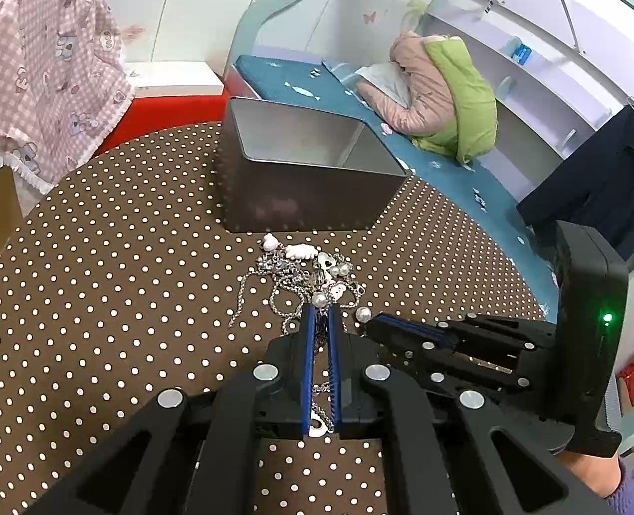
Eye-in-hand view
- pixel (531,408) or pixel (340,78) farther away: Pixel (340,78).
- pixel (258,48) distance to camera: 1.2 meters.
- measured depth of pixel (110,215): 0.2 meters.
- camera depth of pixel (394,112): 1.2 meters.
